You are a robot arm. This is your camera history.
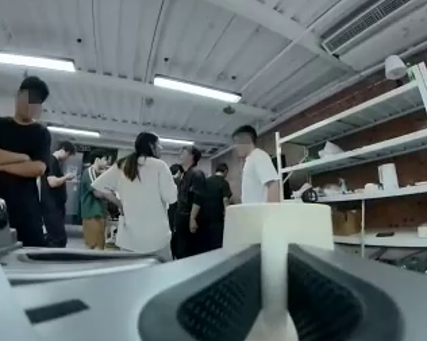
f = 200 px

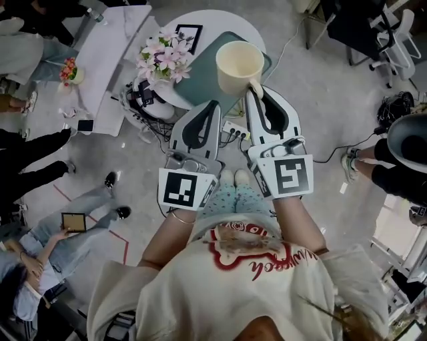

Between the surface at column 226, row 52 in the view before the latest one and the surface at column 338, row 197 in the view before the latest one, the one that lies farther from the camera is the surface at column 226, row 52 in the view before the latest one.
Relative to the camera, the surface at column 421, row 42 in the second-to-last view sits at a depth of 1.2 m.
